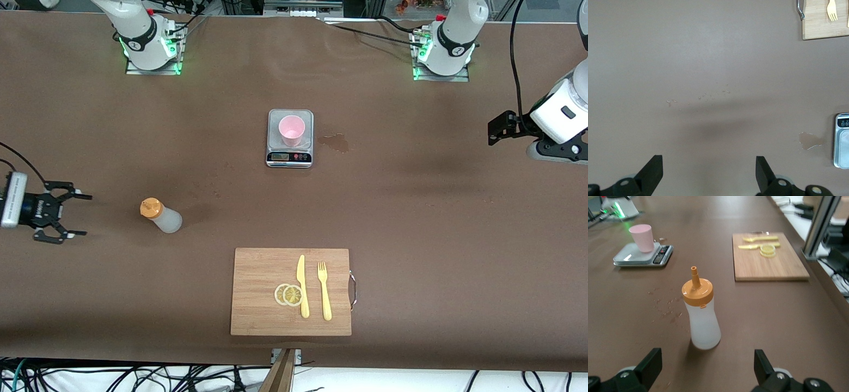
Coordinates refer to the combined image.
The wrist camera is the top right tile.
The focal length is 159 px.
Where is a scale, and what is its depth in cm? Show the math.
Position in the image: (841, 140)
Endpoints: (841, 113), (841, 168)
Span in pixels = 168 - 113 = 55 px
Actual span ≈ 19.5 cm
Depth = focal length × actual span / span in pixels = 159 × 19.5 / 55 = 56.4 cm
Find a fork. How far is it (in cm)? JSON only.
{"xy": [832, 9], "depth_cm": 46.9}
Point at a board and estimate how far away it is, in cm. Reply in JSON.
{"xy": [825, 24], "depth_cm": 48.0}
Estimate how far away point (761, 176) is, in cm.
12.8
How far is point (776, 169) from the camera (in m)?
0.588
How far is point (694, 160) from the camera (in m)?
0.578
